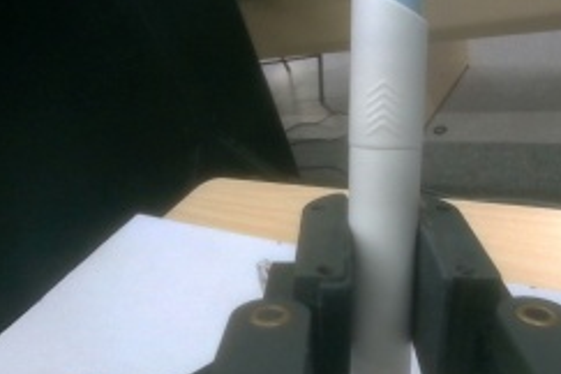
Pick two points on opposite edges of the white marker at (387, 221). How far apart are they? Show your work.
Actual span ≈ 1.2 cm
Edge pixels: (350, 221), (417, 222)
Apparent span = √((417 - 350)² + (222 - 221)²) = 67 px
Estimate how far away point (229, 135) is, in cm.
141.5
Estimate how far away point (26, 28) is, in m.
1.090
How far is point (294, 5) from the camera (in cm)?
173.1
